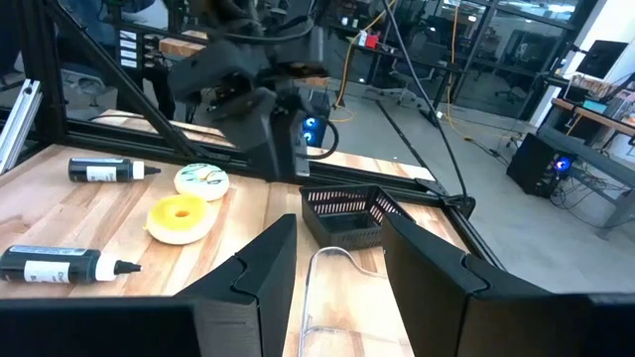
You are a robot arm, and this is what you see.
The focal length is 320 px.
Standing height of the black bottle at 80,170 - 3.1 centimetres.
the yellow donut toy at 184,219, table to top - 2.9 centimetres.
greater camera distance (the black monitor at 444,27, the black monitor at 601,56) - The black monitor at 444,27.
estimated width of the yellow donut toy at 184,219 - 8.3 centimetres.
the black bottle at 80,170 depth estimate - 45.6 centimetres.
